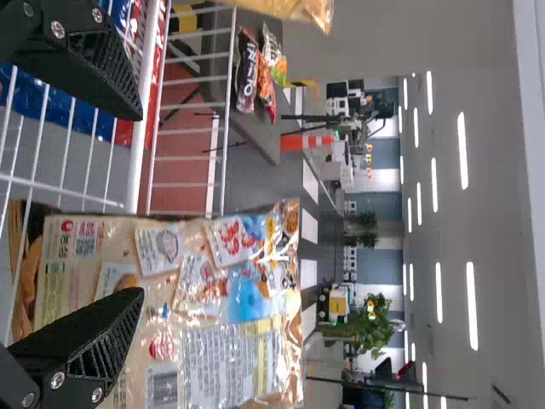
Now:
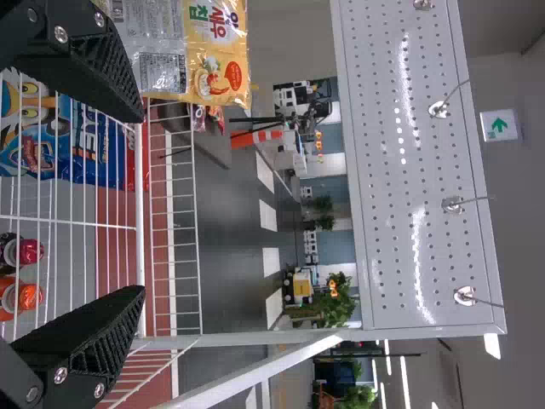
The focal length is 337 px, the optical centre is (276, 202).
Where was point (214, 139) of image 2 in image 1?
[262, 129]
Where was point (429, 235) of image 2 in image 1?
out of view
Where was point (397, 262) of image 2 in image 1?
out of view
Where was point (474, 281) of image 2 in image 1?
out of view
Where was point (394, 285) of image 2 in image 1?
out of view
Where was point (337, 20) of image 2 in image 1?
out of view
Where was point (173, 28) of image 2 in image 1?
out of view
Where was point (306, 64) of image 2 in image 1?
[371, 58]
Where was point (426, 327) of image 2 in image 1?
out of view
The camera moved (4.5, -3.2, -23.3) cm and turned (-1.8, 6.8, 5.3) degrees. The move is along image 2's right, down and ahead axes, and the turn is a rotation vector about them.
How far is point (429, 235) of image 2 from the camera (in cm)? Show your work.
In image 1: out of view, so can't triangulate
Depth by eye ≈ 48.0 cm
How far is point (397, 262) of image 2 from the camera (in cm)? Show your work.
In image 1: out of view, so can't triangulate
Depth by eye ≈ 48.3 cm
